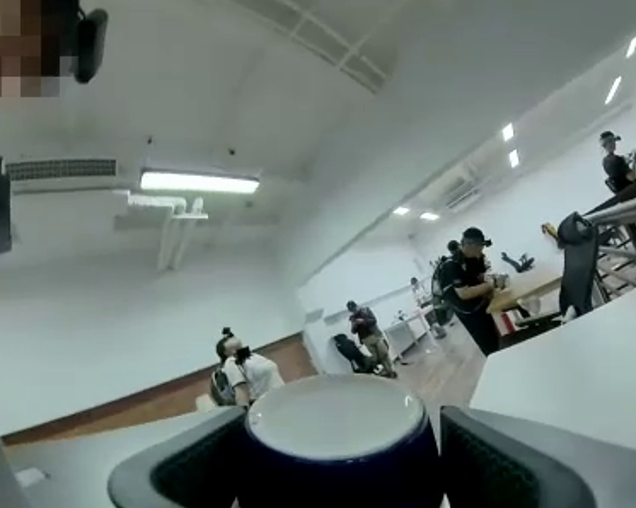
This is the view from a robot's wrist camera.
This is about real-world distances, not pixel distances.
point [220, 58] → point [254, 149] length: 113 cm
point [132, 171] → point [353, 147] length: 252 cm
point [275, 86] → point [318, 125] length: 81 cm
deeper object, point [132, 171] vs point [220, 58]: point [132, 171]
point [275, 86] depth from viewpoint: 238 cm
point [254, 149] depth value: 295 cm
